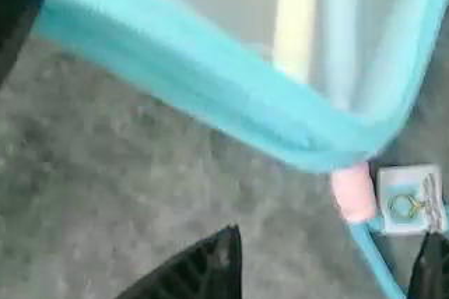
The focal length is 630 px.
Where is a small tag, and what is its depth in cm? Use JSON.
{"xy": [411, 199], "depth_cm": 27.6}
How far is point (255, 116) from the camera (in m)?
0.200
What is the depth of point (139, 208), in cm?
26.6
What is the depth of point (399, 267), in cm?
28.0
